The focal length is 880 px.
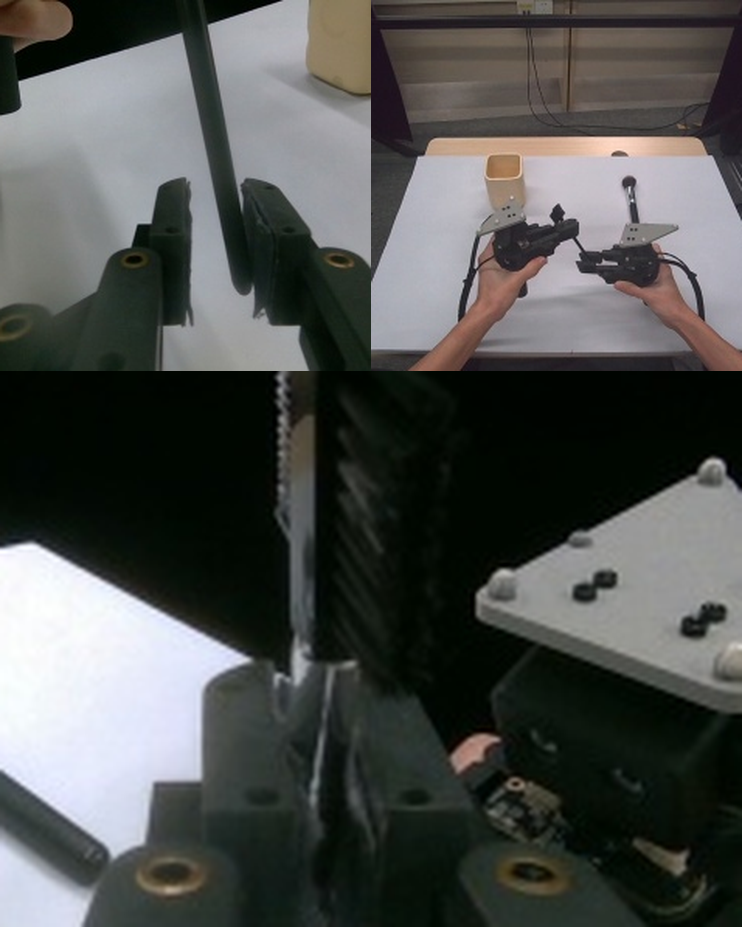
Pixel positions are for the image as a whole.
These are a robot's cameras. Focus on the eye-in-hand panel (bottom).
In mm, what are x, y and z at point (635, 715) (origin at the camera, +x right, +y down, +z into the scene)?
(53, 14, 193)

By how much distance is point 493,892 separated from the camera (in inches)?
2.81

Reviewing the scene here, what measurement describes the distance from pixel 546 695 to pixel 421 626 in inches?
4.84

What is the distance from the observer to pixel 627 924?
0.225ft

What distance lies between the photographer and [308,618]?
93 mm

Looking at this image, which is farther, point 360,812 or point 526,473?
point 526,473

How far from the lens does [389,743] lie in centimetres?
8.7

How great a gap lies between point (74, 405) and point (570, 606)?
1115 mm

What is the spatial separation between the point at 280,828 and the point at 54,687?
0.388 m

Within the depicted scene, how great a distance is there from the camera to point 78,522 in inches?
47.62

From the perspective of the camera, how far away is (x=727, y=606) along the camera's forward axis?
194 mm

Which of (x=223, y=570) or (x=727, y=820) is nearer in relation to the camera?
(x=727, y=820)

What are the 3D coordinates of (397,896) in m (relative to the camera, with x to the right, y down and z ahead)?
(0.002, 0.022, 0.078)

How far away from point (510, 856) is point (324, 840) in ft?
0.070

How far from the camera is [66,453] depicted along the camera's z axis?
3.903ft

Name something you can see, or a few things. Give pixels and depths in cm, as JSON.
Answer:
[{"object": "slim black comb-brush", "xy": [352, 501], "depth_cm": 8.4}]

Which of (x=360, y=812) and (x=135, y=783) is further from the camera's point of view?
(x=135, y=783)

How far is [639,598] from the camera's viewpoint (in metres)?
0.198
